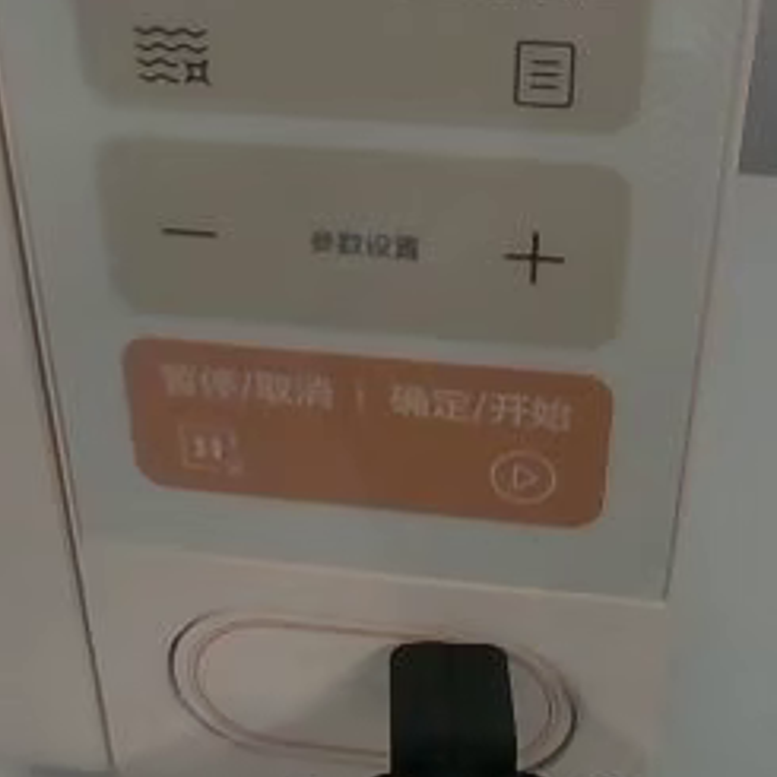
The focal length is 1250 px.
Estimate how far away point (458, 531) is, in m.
0.16
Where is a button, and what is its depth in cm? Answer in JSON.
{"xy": [328, 683], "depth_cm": 17.5}
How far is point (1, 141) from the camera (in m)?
0.14
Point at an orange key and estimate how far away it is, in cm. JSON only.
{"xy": [366, 432], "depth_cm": 15.1}
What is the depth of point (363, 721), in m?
0.18
